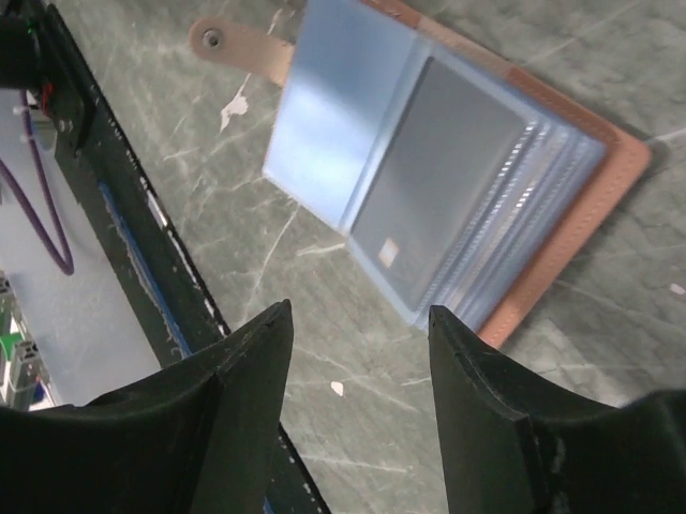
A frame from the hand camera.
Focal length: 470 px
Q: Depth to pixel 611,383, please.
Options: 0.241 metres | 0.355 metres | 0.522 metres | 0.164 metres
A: 0.164 metres
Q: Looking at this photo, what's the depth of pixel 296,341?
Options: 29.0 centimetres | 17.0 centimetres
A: 29.0 centimetres
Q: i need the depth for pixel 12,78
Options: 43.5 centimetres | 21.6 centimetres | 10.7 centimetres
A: 43.5 centimetres
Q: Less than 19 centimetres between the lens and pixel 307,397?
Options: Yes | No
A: No
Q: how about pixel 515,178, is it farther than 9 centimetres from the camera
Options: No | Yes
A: Yes
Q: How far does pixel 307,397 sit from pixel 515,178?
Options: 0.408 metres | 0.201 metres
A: 0.201 metres
